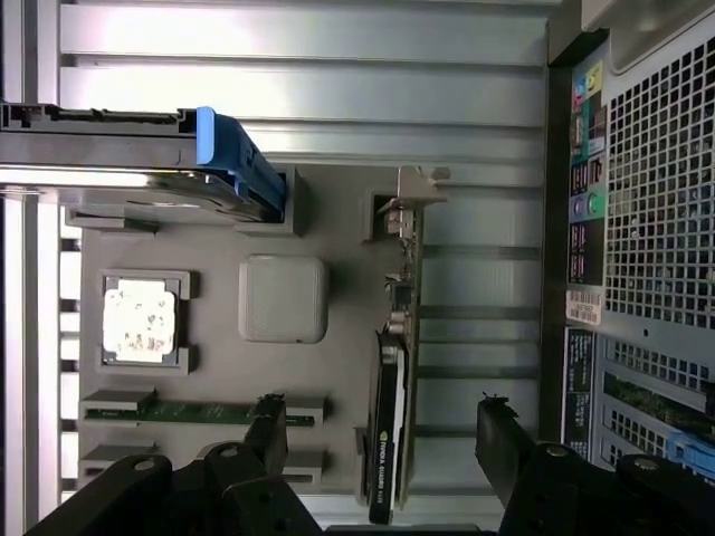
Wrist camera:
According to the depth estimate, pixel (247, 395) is 28 cm from the camera.
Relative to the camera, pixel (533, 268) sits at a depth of 29 cm.
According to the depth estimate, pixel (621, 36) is 23 cm from the camera.
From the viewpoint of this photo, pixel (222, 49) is 28 cm away.
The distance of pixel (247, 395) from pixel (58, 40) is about 26 cm.
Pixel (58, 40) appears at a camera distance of 28 cm.
